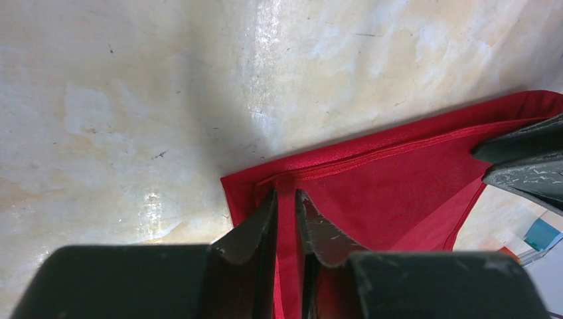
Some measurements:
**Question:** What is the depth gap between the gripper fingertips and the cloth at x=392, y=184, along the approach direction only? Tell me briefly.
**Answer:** About 0.028 m.

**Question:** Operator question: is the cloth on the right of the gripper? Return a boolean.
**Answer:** True

